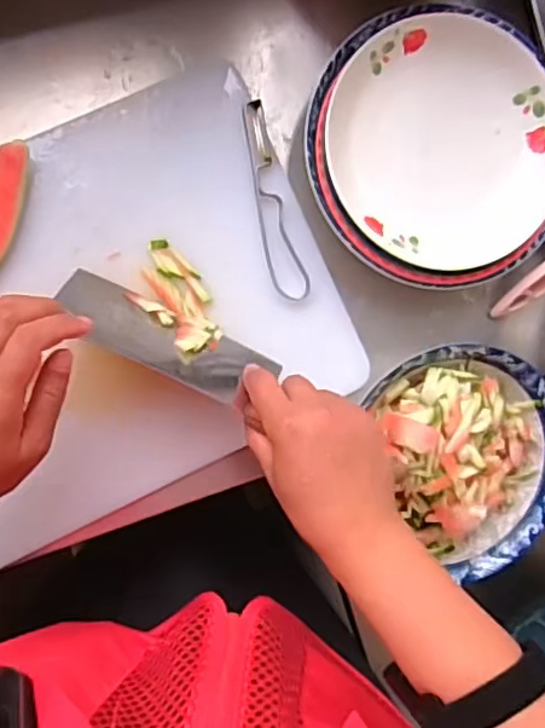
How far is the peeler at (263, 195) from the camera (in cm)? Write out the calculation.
Edges: (245, 104), (300, 301)
True size ≈ 16.8 cm
Size in the image = √((300 - 245)² + (301 - 104)²) = 205 px
Focal length ≈ 680 px
Distance from the camera = focal length · true size / size in the image = 680 · 16.8 / 205 = 55.7 cm
